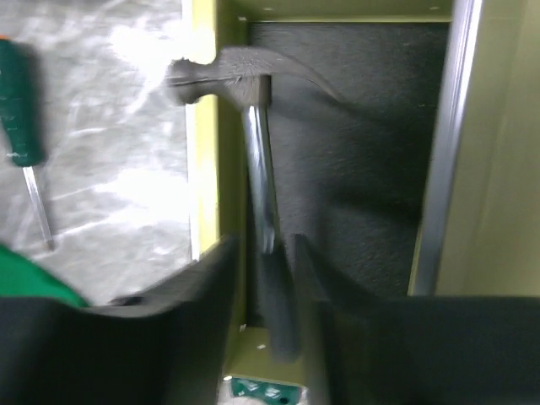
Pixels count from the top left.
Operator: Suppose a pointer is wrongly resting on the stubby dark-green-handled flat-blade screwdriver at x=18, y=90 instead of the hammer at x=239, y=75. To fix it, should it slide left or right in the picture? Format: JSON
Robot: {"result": "right"}
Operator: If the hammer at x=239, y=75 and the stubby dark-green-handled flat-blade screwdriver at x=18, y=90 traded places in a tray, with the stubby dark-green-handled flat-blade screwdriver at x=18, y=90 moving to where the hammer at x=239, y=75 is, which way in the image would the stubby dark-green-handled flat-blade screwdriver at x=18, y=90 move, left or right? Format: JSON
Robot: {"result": "right"}
